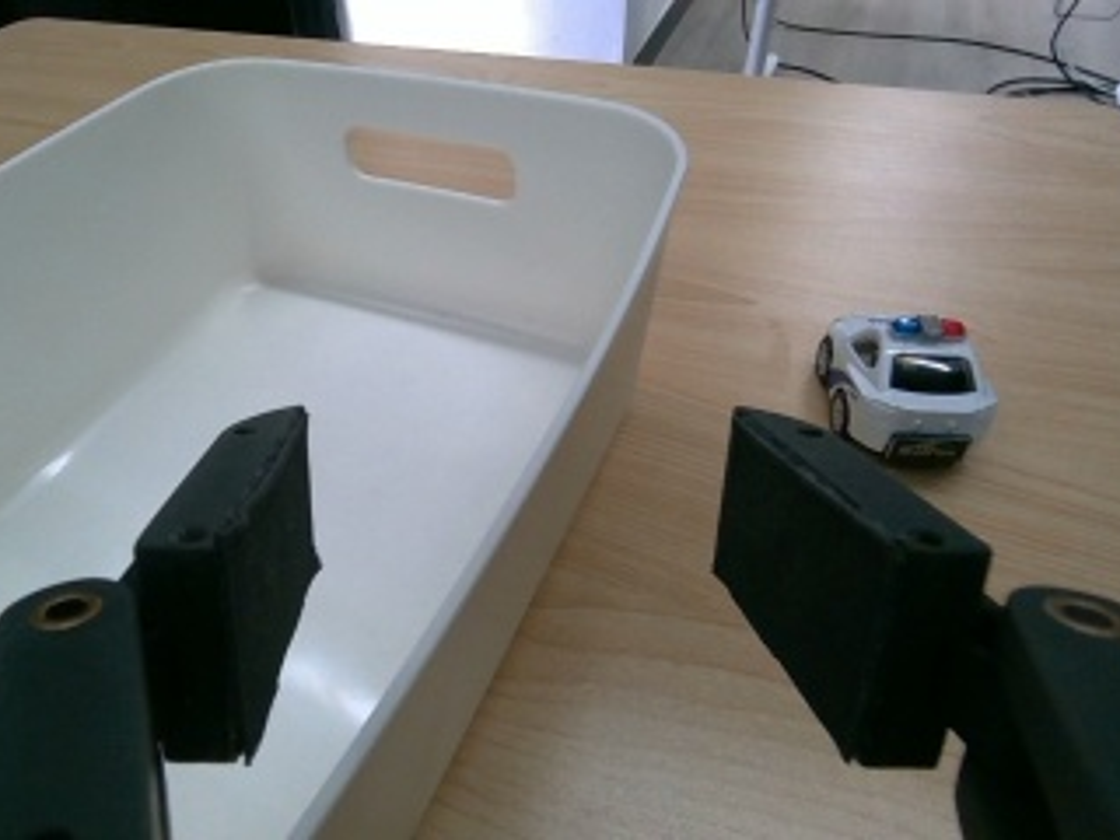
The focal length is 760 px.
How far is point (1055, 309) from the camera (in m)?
0.286
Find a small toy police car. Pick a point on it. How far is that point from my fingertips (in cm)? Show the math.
Where the fingertips would meet: pixel (510, 463), depth ≈ 11.2 cm
Small toy police car: pixel (911, 400), depth ≈ 22.6 cm
Ahead = object depth − fingertip depth = 22.6 − 11.2 = 11.4 cm
Right of the fingertips ≈ 12.9 cm
Down from the fingertips ≈ -1.2 cm
Total distance = √(ahead² + right² + down²) = √(11.4² + 12.9² + (-1.2)²) = 17.3 cm
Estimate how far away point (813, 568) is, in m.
0.080
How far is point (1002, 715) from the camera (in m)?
0.064
